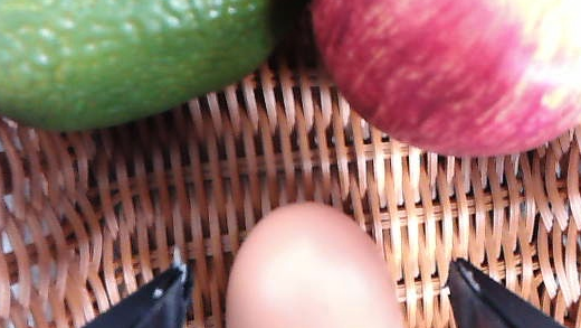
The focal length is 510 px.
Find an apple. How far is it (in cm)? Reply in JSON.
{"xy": [491, 15], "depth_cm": 7.6}
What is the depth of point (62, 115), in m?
0.106
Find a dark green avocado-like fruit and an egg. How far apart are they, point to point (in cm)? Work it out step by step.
Dark green avocado-like fruit: pixel (113, 3), depth ≈ 9.1 cm
Egg: pixel (314, 314), depth ≈ 11.1 cm
Difference across the image ≈ 7.1 cm
Depth difference = 11.1 - 9.1 = 2.0 cm
Distance = √(difference across the image² + depth difference²) = √(7.1² + 2.0²) = 7.4 cm
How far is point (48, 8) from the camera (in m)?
0.089
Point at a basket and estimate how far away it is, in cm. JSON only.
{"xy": [70, 218], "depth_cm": 13.8}
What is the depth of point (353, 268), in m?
0.116
